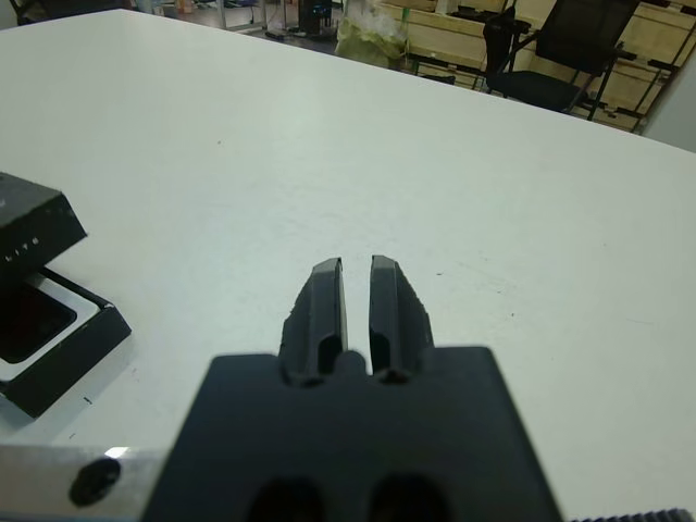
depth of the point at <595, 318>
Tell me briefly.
Its depth is about 195 mm.
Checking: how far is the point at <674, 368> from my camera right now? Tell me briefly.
175 mm from the camera.
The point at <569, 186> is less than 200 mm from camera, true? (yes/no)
No.
